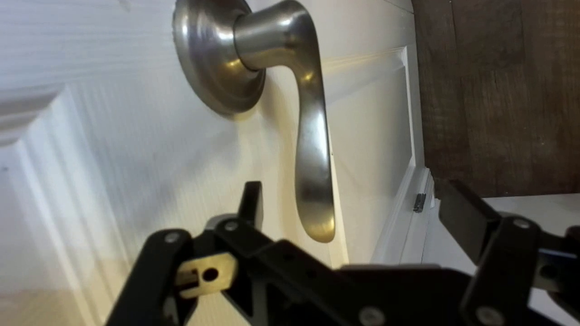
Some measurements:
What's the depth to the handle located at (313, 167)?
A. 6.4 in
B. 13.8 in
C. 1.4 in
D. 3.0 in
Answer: A
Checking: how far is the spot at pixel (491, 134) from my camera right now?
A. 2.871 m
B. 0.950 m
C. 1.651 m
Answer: B
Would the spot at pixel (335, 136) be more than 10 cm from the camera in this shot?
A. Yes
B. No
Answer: A
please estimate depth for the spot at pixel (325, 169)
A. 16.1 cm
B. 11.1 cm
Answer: A
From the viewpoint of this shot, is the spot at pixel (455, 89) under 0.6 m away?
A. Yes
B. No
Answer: B
